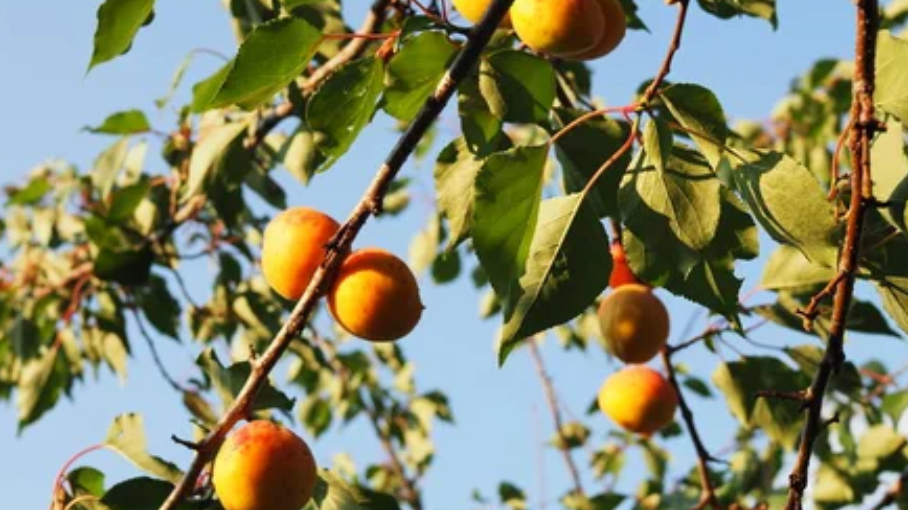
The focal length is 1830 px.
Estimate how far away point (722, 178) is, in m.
0.649
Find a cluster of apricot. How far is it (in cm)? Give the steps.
Pixel: (634, 348)
Edges: (618, 243), (643, 435)
Size in pixels = √((643 − 618)² + (435 − 243)²) = 194 px
Actual size ≈ 8.9 cm
Depth = focal length × actual size / size in pixels = 1830 × 8.9 / 194 = 84.0 cm
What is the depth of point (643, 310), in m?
0.822
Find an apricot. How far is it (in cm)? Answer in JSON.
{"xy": [264, 473], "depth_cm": 68.6}
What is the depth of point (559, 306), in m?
0.646
